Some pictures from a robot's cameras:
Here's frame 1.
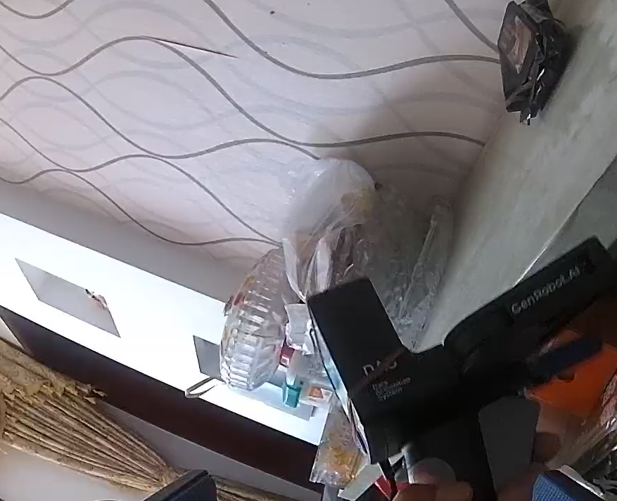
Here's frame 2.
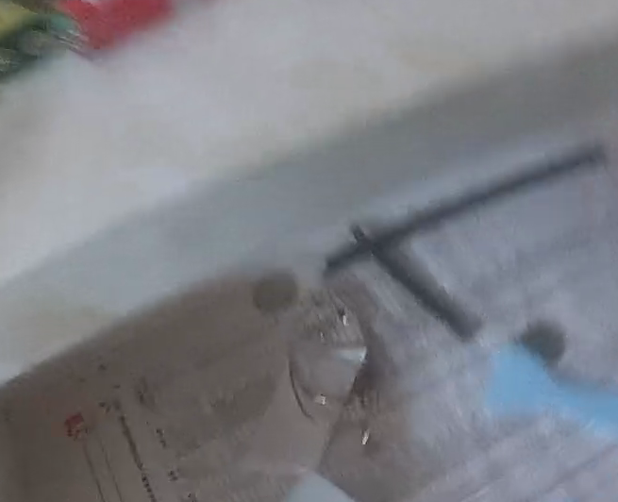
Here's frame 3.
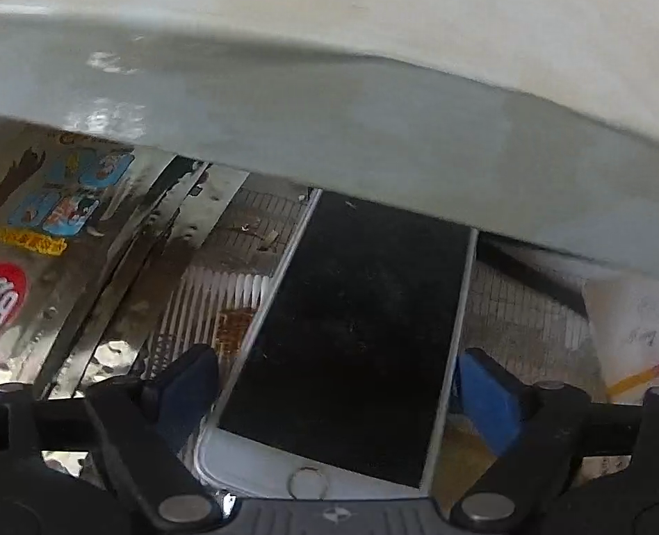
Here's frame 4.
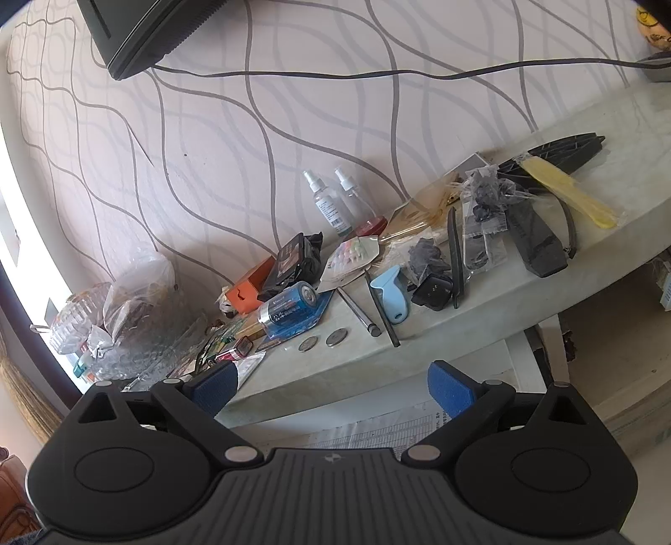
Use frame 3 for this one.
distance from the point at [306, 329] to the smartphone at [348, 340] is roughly 1.1 centimeters
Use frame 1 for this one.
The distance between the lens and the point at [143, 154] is 91.9 centimeters.
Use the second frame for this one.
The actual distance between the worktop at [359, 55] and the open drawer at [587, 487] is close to 16.5 centimeters.
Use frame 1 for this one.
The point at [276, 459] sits 215.5 centimeters from the camera.
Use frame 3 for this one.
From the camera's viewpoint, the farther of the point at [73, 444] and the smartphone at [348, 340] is the smartphone at [348, 340].
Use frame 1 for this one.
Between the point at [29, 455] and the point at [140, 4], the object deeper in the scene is the point at [29, 455].
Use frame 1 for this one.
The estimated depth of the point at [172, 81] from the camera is 77.1 centimeters.
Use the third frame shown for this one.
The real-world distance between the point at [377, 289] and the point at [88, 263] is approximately 8.5 centimeters.
